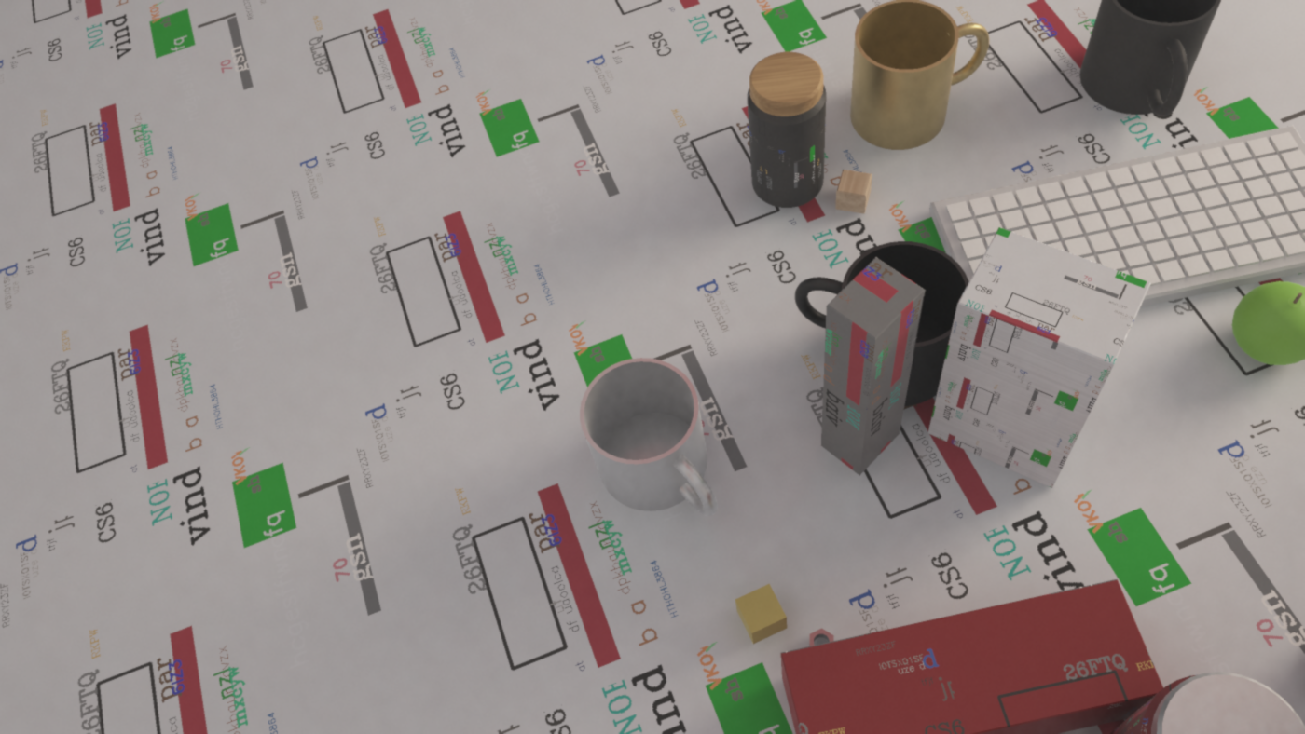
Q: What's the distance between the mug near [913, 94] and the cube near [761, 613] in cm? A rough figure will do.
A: about 44 centimetres
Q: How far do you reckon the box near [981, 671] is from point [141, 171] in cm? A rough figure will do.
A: about 86 centimetres
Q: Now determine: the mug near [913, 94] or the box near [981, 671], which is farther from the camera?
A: the mug
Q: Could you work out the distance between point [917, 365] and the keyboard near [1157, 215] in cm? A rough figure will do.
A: about 26 centimetres
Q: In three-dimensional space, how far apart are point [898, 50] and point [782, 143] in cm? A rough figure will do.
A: about 18 centimetres
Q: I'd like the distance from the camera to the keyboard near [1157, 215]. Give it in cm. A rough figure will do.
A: about 85 centimetres
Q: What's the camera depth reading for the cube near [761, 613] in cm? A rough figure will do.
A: about 72 centimetres
